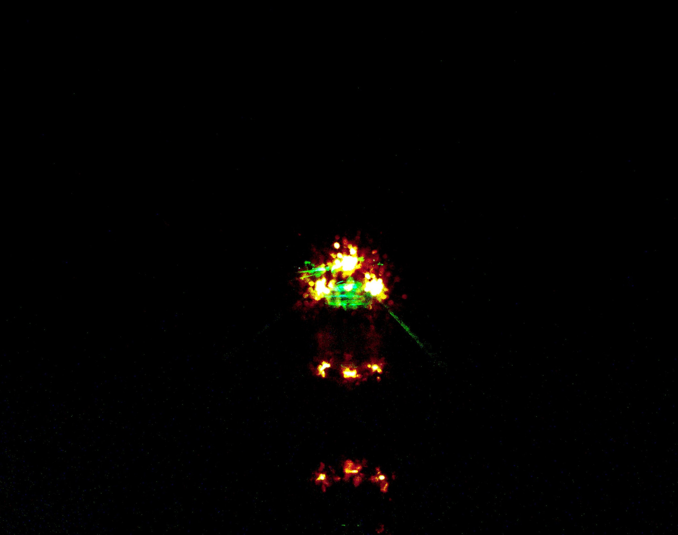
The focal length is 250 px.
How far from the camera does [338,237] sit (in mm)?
7328

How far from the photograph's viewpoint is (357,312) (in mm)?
7373

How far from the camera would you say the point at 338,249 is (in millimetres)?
7372

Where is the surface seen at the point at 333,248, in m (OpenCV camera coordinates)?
(-0.31, -0.51, 7.41)

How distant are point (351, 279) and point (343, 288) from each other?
0.36 meters

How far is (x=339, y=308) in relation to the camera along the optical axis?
7.35m

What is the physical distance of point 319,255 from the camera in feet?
24.2

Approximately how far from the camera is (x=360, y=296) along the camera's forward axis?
729 cm

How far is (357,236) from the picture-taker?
739cm

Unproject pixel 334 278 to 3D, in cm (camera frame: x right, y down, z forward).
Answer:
(-28, 34, 732)

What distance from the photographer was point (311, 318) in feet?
24.6

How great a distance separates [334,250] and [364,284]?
51.1 inches

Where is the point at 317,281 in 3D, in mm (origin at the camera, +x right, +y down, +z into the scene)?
(-767, 441, 7415)

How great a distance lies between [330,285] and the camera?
7.35 m
